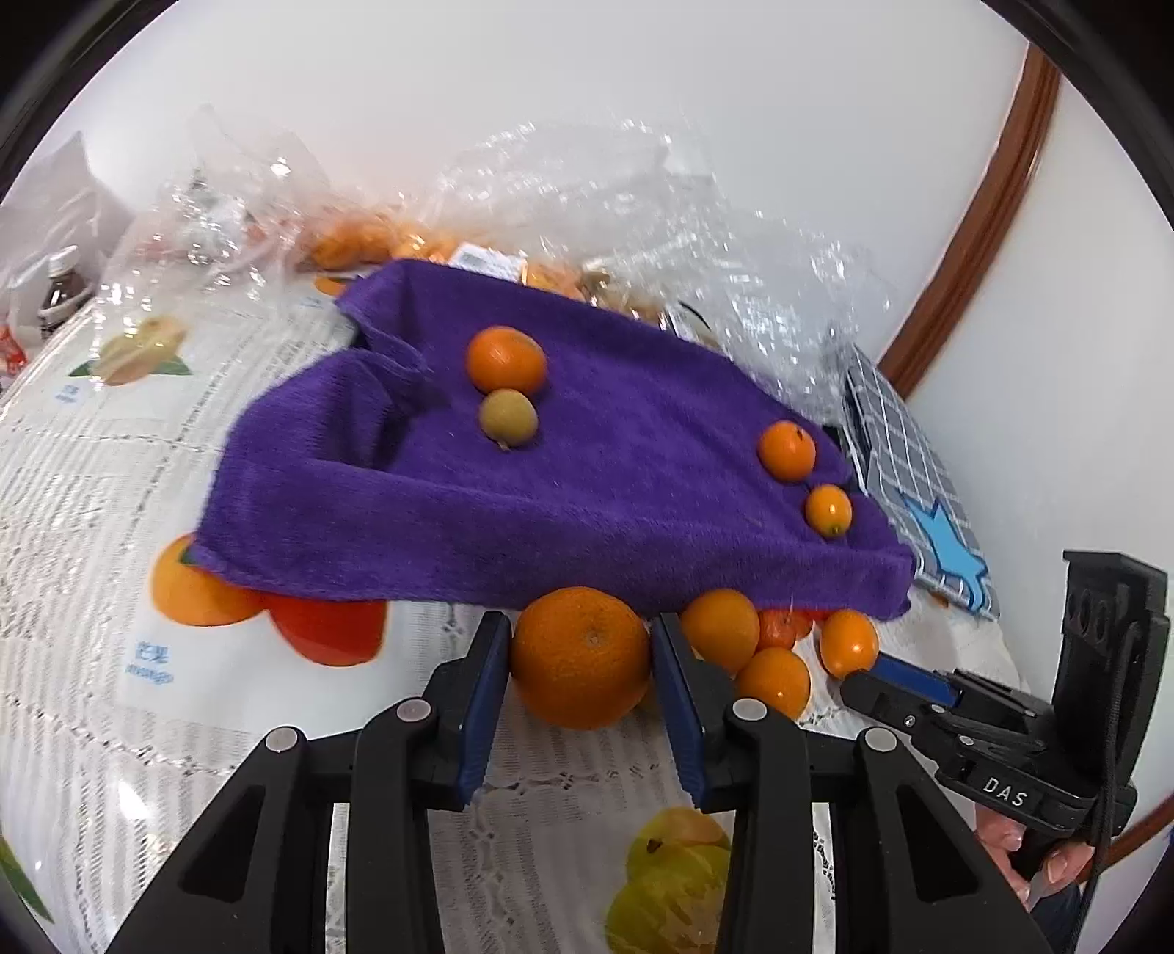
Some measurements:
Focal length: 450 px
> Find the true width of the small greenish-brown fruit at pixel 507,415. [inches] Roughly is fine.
1 inch or so.
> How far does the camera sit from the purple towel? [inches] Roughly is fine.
Maybe 5 inches.
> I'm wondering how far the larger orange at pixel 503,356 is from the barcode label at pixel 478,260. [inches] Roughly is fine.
The distance is about 7 inches.
